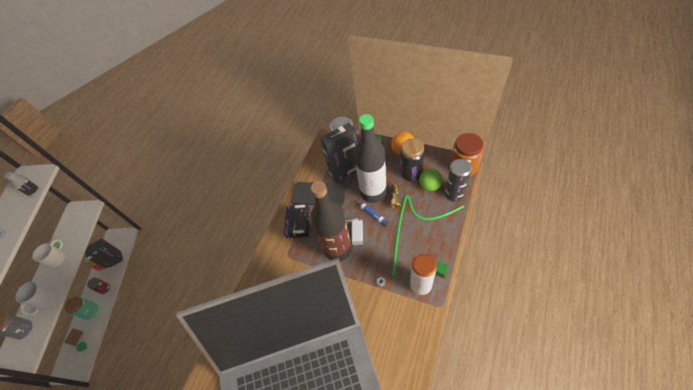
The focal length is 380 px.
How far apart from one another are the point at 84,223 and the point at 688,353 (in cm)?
272.9

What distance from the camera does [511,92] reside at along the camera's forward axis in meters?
2.407

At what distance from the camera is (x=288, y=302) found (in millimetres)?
805

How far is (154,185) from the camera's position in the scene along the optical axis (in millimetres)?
2326

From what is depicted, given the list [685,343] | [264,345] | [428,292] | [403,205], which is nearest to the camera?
[264,345]

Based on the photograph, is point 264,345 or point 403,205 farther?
point 403,205

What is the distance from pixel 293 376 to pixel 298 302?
179 millimetres

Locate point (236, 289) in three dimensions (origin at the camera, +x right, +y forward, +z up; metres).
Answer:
(-0.287, 0.984, -0.246)

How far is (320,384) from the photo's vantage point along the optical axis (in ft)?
2.728

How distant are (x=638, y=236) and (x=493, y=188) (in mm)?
695

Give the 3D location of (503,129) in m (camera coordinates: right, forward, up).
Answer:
(0.938, 2.257, 0.390)

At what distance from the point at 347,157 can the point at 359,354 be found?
513 millimetres

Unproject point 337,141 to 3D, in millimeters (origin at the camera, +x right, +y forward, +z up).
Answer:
(-23, 994, 139)

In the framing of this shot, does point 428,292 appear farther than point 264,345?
Yes

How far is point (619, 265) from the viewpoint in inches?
69.34

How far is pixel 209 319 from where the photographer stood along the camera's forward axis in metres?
0.781

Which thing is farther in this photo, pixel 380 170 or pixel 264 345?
pixel 380 170

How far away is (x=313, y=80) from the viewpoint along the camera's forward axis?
267.5 cm

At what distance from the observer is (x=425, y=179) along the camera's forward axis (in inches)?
40.86

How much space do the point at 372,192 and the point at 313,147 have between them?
29.2 cm

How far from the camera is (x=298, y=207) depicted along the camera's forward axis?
1.063 m

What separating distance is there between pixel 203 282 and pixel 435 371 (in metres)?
1.204

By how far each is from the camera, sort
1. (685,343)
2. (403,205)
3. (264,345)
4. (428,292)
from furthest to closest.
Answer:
(685,343) → (403,205) → (428,292) → (264,345)
